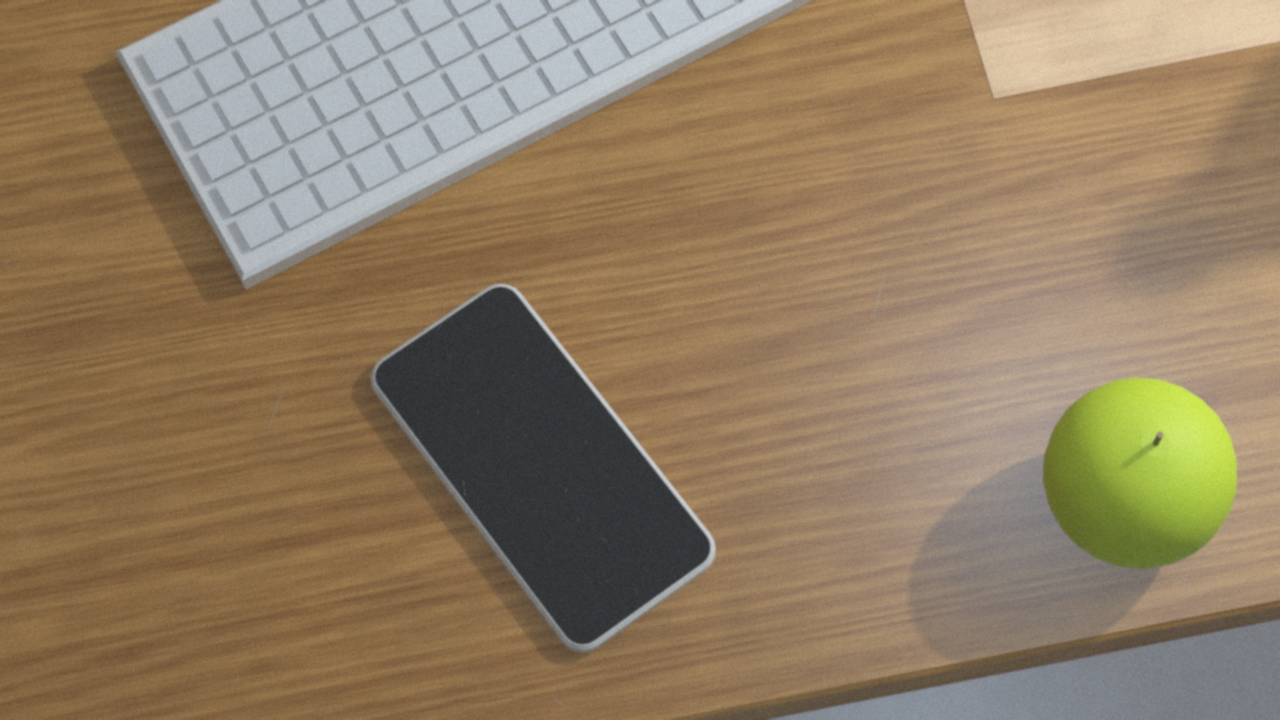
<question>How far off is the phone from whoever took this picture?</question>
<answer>1030 mm</answer>
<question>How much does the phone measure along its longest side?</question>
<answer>158 mm</answer>
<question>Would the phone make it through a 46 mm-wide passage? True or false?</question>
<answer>false</answer>
